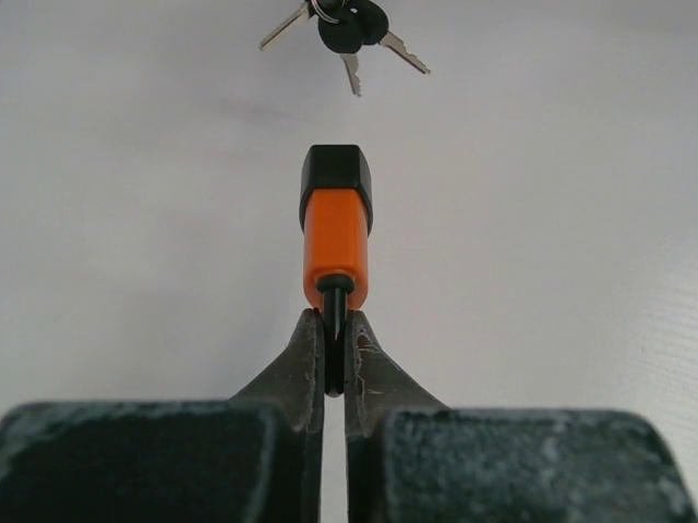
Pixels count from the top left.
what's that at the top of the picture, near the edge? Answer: a bunch of keys
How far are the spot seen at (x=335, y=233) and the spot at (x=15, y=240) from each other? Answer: 36.5 cm
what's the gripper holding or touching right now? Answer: an orange and black object with a thin black tip
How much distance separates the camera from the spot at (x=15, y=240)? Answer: 37.9 cm
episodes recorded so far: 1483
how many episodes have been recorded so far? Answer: 1483 episodes have been recorded so far.
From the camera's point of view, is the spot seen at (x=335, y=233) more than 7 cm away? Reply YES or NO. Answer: YES
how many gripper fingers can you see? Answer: two
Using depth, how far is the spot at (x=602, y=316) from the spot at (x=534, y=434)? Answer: 26.1 cm
